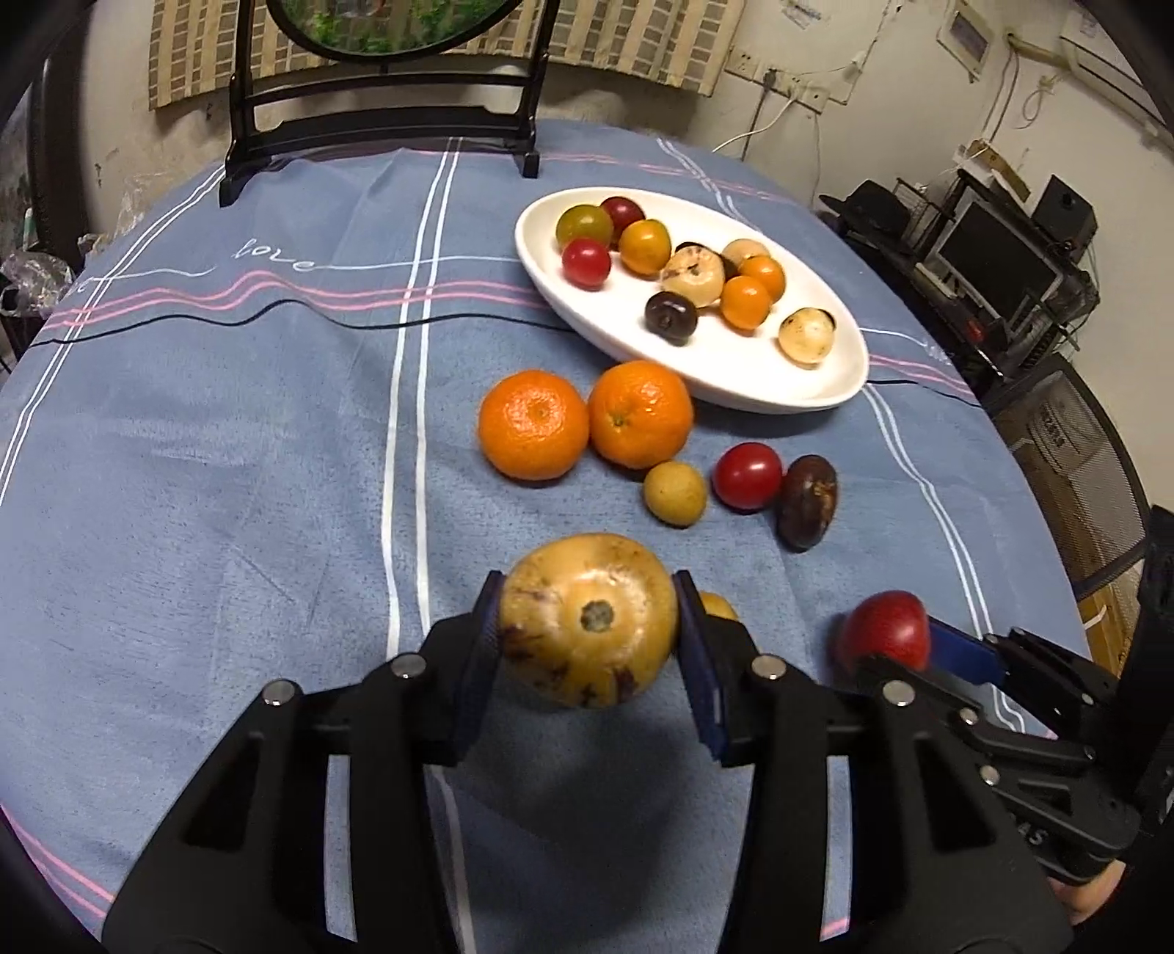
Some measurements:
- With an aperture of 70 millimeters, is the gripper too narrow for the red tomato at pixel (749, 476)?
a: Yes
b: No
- b
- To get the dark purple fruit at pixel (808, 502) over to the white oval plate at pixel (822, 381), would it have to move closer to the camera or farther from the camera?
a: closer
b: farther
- b
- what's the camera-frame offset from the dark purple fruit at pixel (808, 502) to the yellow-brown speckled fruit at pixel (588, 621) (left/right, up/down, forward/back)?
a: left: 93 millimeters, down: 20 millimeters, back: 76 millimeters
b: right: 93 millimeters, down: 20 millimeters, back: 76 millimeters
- a
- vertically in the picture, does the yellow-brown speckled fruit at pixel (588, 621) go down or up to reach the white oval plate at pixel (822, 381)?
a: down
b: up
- b
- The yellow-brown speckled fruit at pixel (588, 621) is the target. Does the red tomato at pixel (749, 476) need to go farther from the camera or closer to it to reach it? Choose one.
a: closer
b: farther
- a
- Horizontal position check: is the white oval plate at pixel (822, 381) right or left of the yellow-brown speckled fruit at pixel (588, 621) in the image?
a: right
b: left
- a
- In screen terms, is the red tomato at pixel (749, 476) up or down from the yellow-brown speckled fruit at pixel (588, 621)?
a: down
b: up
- b
